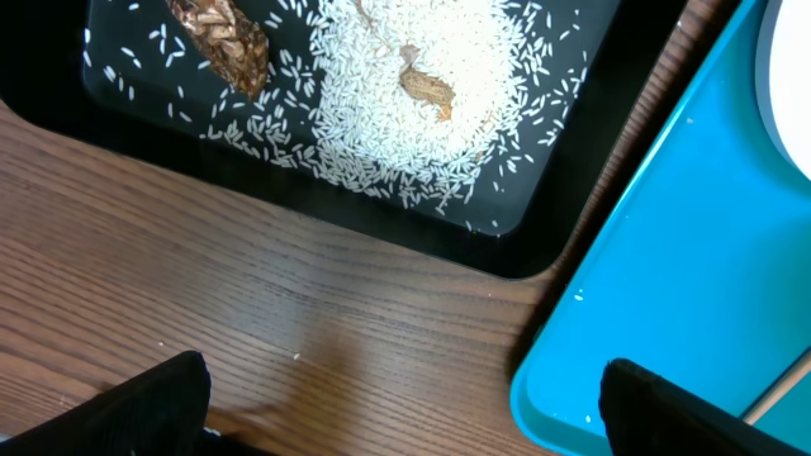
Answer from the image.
gripper advance to level with the black tray at (55, 99) (centimetres):
12.9
the brown scrap at (229, 39) offset left or right (centimetres; use signs: + is left):
7.8
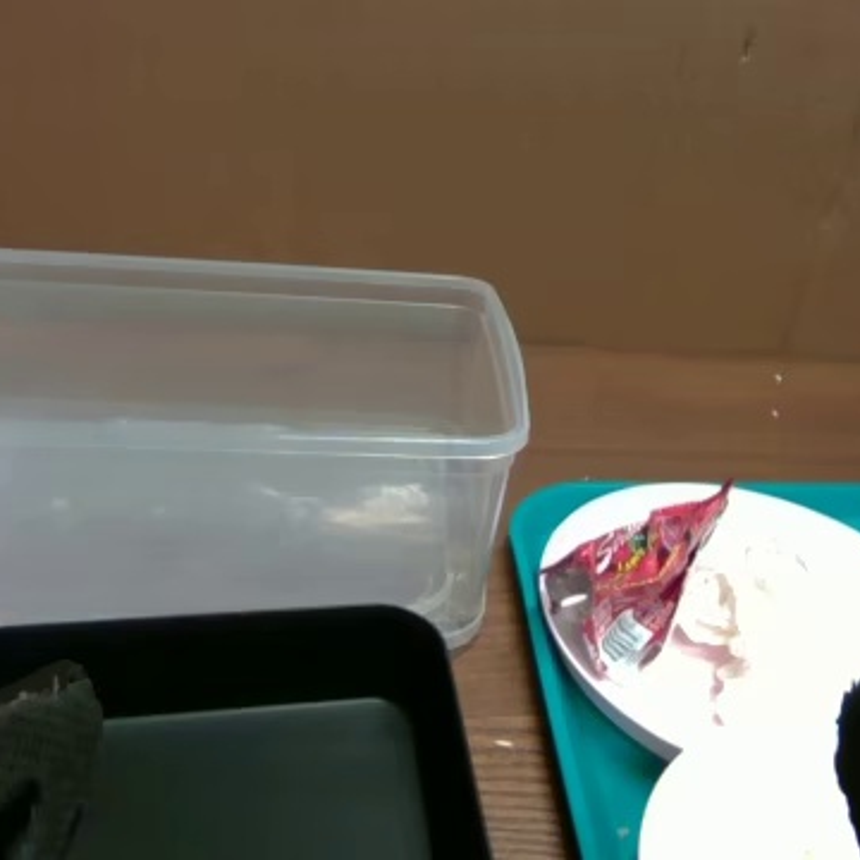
gripper advance to level with the plate at (856, 619) (centimetres):
21.5
the black tray at (287, 753) offset left or right (centimetres; use signs: + is left):
6.6
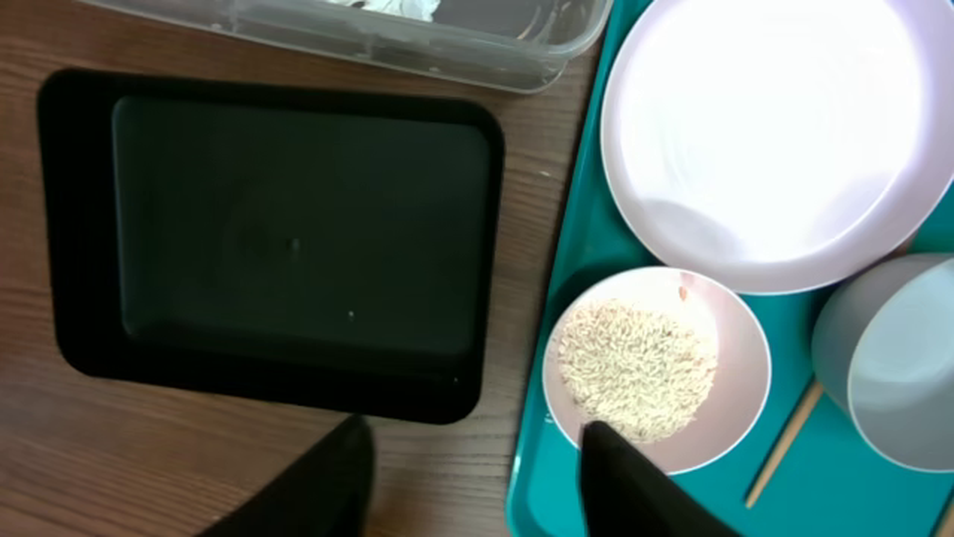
gripper advance to level with the rice at (634, 352) (centimetres):
17.1
the rice at (634, 352) offset left or right (centimetres; use signs: + is left):
-9.5
